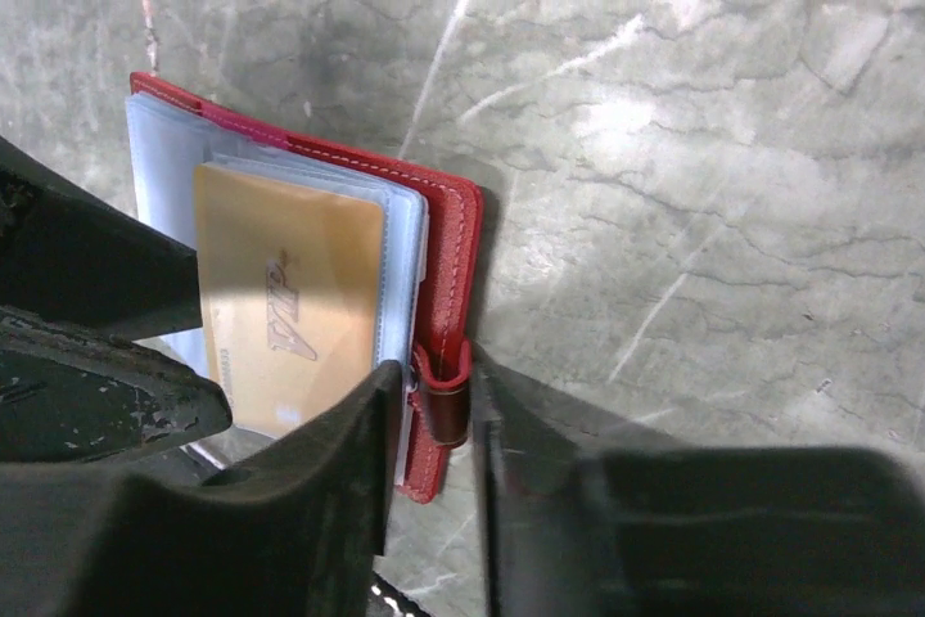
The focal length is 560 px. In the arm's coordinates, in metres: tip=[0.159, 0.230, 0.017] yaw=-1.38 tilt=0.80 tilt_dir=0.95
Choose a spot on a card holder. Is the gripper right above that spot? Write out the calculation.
Card holder: pixel (438, 354)
Spot straight below the gripper: (437, 375)
Error right in the picture ≈ -0.002 m
Error up in the picture ≈ 0.004 m
Picture right, in the arm's axes = (cos(yaw), sin(yaw)) = (cos(-1.38), sin(-1.38)) = (0.190, -0.982)
Picture up, in the arm's axes = (-sin(yaw), cos(yaw)) = (0.982, 0.190)
Move = error right × picture right + error up × picture up = -0.002 × (0.190, -0.982) + 0.004 × (0.982, 0.190) = (0.004, 0.003) m
New position = tip + move = (0.159, 0.230) + (0.004, 0.003) = (0.163, 0.233) m
Length of the move = √(0.004² + 0.003²) = 0.005 m
Lined up (within 0.02 m)? 0.005 < 0.02, so yes
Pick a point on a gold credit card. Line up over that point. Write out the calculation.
Gold credit card: pixel (290, 237)
Spot straight below the gripper: (437, 375)
Error right in the picture ≈ -0.035 m
Error up in the picture ≈ 0.036 m
Picture right, in the arm's axes = (cos(yaw), sin(yaw)) = (cos(-1.38), sin(-1.38)) = (0.190, -0.982)
Picture up, in the arm's axes = (-sin(yaw), cos(yaw)) = (0.982, 0.190)
Move = error right × picture right + error up × picture up = -0.035 × (0.190, -0.982) + 0.036 × (0.982, 0.190) = (0.029, 0.041) m
New position = tip + move = (0.159, 0.230) + (0.029, 0.041) = (0.188, 0.271) m
Length of the move = √(0.029² + 0.041²) = 0.050 m
Already lined up (within 0.02 m)? 0.050 ≥ 0.02, so no
